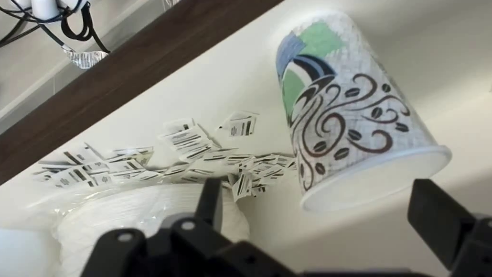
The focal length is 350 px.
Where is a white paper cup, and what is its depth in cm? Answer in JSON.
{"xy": [44, 4], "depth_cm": 62.4}
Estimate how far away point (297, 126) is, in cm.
21.0
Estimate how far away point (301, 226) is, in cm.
49.2
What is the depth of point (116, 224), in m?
0.360
